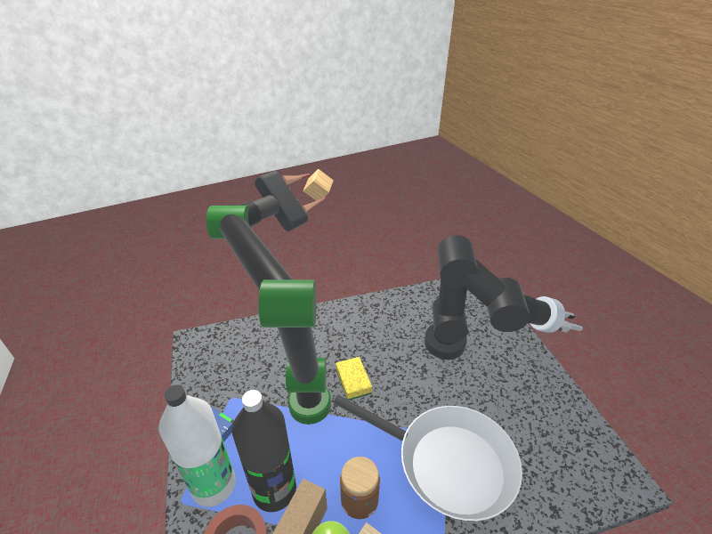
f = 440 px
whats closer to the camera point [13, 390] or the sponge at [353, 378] sponge at [353, 378]
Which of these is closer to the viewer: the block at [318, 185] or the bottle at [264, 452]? bottle
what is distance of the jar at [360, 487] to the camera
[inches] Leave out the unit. 31.0
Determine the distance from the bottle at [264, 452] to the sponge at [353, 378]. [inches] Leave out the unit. 14.7
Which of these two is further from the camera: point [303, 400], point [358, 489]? point [303, 400]
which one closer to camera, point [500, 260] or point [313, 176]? point [313, 176]
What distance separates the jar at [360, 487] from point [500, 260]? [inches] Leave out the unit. 85.1
